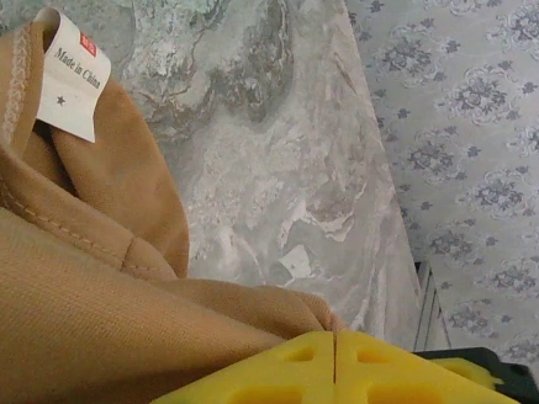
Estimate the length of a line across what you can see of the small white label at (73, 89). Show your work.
True size ≈ 3.2 cm
Edges: (72, 23), (75, 135)
Size in the image = √((75 - 72)² + (135 - 23)²) = 112 px
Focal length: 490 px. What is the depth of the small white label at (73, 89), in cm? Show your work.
Distance from the camera = focal length · true size / size in the image = 490 · 3.2 / 112 = 14.0 cm
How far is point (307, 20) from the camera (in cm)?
34.7
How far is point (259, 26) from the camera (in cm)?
28.0
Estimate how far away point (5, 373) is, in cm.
8.7
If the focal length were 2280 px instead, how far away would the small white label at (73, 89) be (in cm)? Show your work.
Distance from the camera = focal length · true size / size in the image = 2280 · 3.2 / 112 = 65.1 cm
